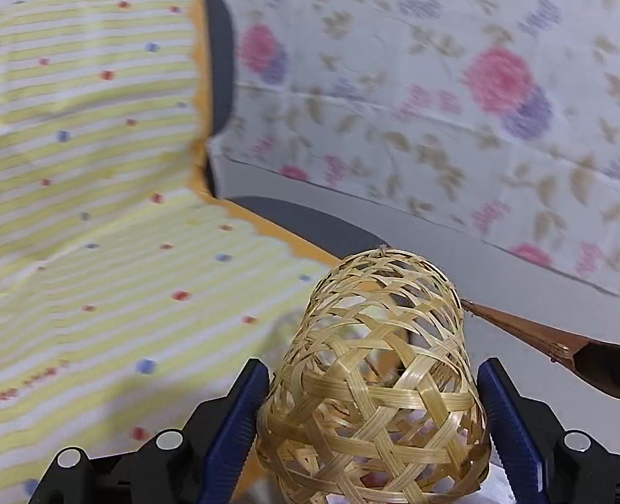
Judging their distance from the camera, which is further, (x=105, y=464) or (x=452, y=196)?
(x=452, y=196)

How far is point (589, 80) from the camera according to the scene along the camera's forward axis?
0.392 meters

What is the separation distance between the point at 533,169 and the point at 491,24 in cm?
24.3

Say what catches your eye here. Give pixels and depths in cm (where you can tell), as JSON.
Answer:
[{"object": "yellow striped cover", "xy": [34, 173]}, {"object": "woven bamboo basket", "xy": [374, 396], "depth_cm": 8.4}]

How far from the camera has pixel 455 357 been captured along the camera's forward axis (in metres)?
0.095

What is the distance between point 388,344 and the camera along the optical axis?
3.64 inches

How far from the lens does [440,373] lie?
3.57 inches

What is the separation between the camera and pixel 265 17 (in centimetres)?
67.8

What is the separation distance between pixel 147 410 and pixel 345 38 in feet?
2.105

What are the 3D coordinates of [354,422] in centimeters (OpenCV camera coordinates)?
(1.0, 4.1, 8.4)

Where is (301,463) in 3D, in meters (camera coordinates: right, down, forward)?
(-0.004, 0.054, 0.086)

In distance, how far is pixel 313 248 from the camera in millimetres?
422

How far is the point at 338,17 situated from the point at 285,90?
187mm

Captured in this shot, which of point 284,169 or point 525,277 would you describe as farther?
point 284,169

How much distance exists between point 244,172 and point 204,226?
1.381ft

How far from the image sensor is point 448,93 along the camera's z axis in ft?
1.766

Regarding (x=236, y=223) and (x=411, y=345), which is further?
(x=236, y=223)

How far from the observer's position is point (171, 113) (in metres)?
0.489
